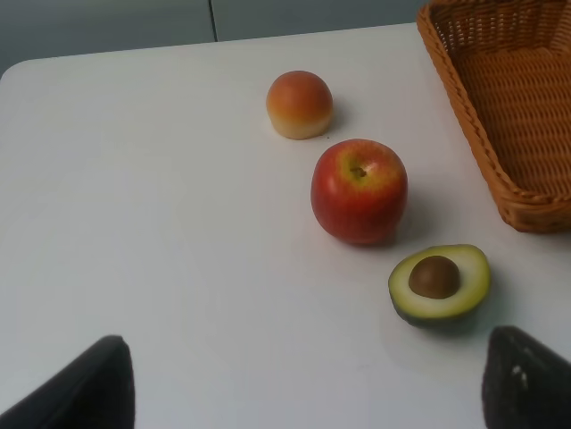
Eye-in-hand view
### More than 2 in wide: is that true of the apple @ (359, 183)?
Yes.

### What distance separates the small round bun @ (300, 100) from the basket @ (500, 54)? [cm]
24.4

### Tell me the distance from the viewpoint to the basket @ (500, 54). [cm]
60.1

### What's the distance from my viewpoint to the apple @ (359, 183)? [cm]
42.4

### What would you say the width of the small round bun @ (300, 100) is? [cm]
6.5

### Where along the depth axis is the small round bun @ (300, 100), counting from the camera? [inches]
20.7

